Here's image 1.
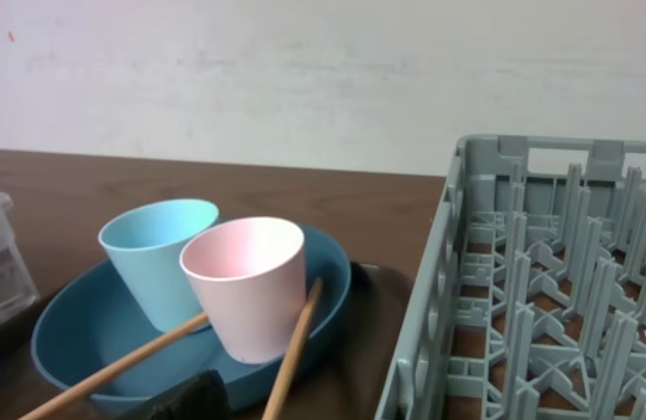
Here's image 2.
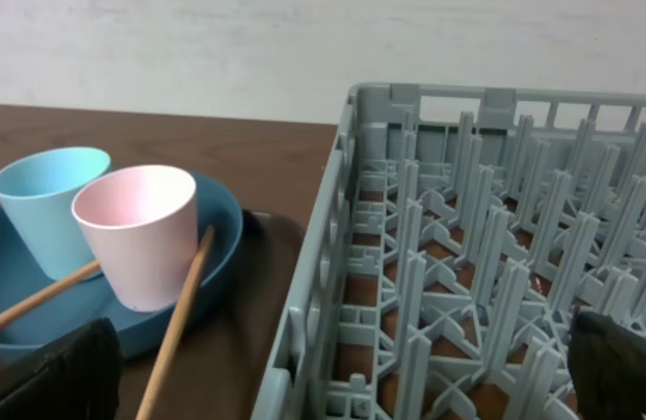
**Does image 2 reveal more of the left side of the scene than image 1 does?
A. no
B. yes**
A

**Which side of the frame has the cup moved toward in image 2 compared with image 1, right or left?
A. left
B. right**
A

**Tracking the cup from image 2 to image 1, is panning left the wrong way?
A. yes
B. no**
A

